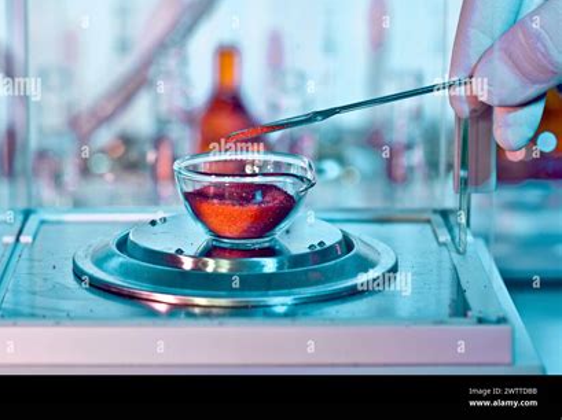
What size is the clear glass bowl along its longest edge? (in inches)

approx. 2.2 inches

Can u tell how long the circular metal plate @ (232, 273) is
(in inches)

approx. 5.1 inches

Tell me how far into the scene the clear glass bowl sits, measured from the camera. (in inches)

approx. 27.0 inches

